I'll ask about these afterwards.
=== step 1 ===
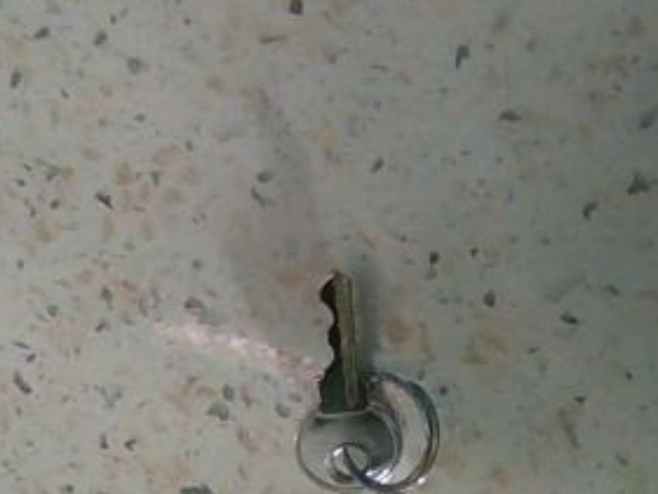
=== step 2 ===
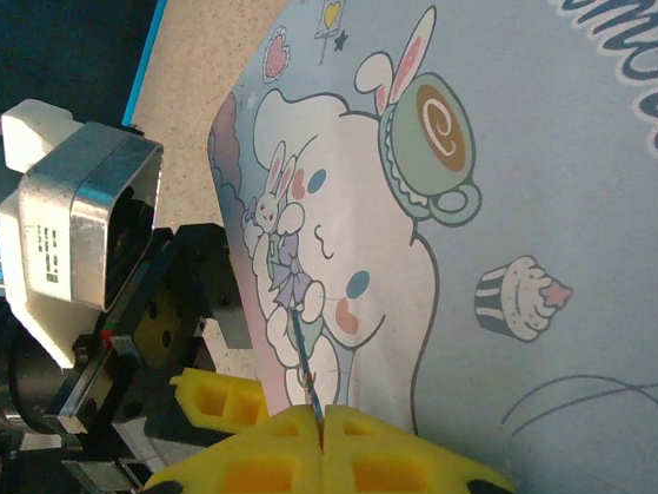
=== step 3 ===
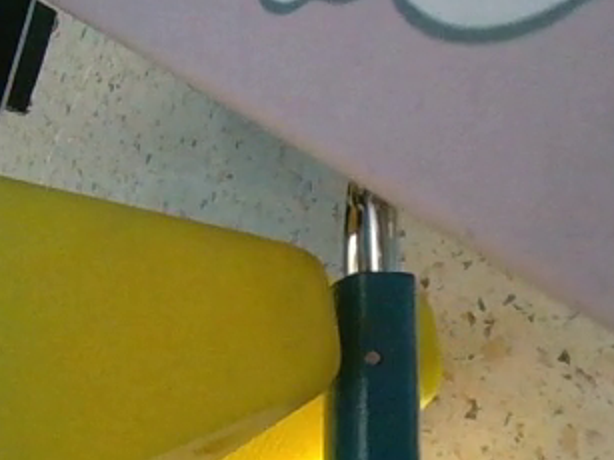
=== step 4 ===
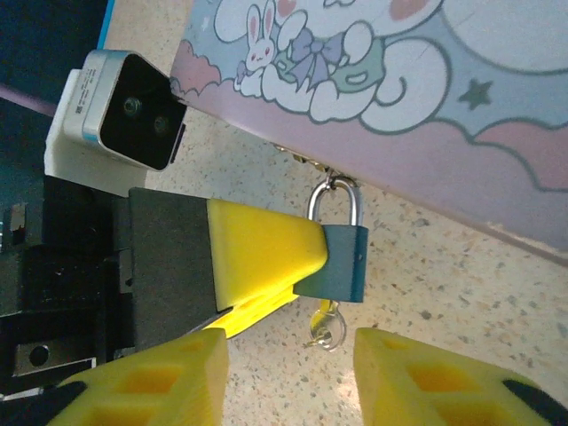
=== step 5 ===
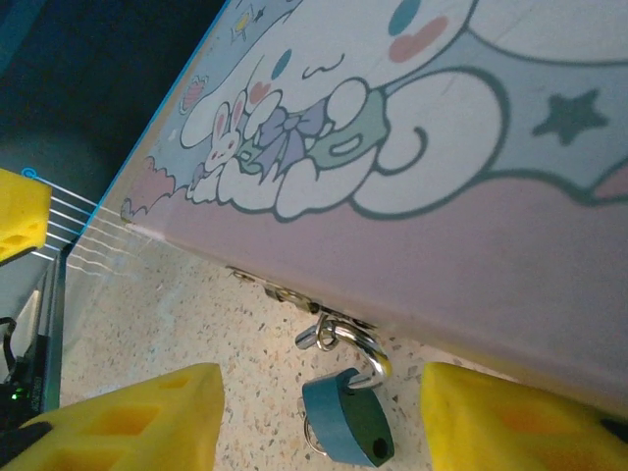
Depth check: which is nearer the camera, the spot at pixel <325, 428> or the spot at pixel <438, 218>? The spot at pixel <438, 218> is nearer the lens.
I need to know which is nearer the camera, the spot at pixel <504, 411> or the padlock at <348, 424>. Going with the spot at pixel <504, 411>.
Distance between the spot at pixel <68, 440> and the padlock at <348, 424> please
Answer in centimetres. Just about 6.7 cm.
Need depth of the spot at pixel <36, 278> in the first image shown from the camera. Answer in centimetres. It's 14.1 cm away.
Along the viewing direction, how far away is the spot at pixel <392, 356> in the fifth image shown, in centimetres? Roughly 12.2 cm.
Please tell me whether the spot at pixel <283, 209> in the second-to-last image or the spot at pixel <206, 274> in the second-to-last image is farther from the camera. The more distant is the spot at pixel <283, 209> in the second-to-last image.
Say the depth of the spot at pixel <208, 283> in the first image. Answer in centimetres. I'd estimate 12.8 cm.
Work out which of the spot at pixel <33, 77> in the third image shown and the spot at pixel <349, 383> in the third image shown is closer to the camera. Going with the spot at pixel <349, 383> in the third image shown.
